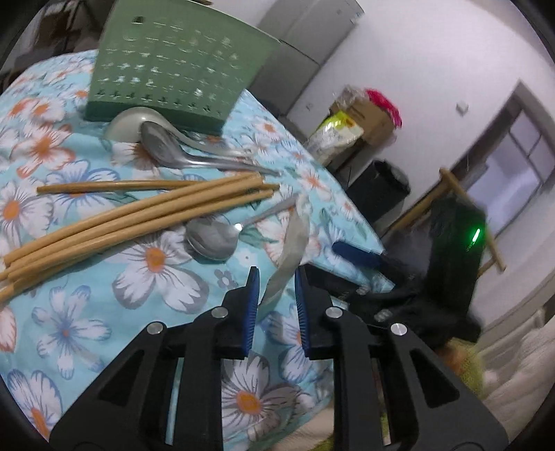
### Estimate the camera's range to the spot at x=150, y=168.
14 centimeters or so.

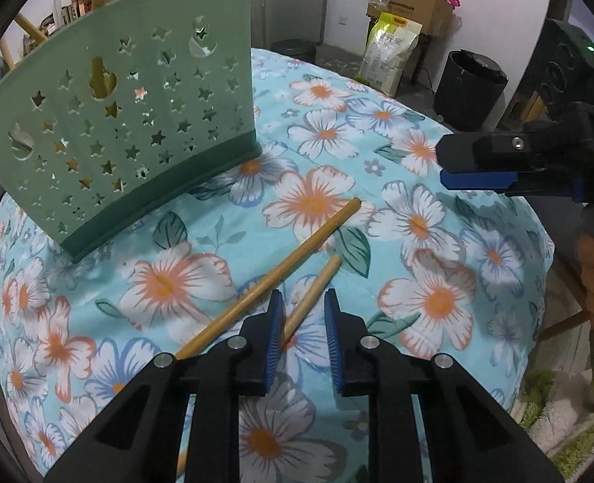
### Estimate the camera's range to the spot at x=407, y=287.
13 centimeters or so.

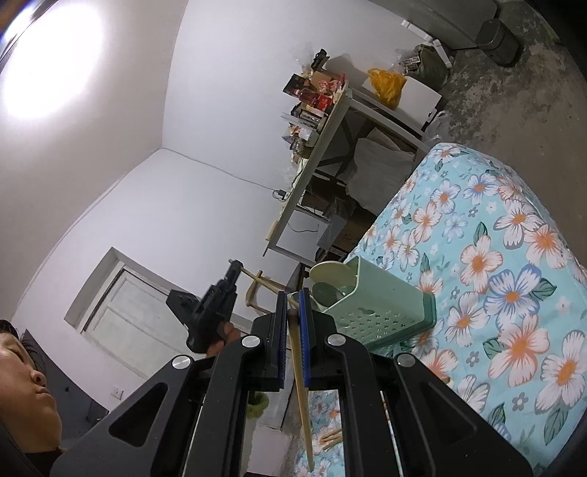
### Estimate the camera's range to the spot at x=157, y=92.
191 centimeters or so.

